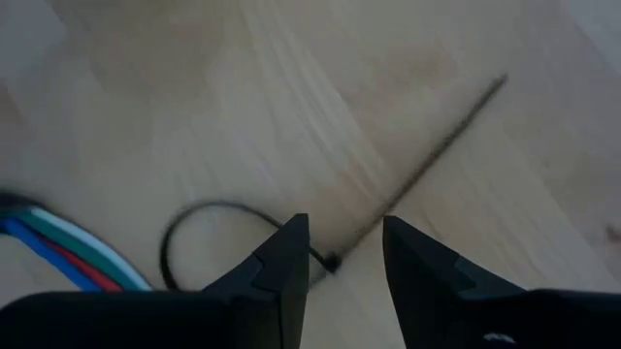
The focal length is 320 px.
Moving the ziptie seen at (x=449, y=141) over to the strip seen at (x=334, y=261) requires a horizontal shift in the frame to the left.
the on-screen vertical direction for getting the ziptie seen at (x=449, y=141) to the strip seen at (x=334, y=261) is down
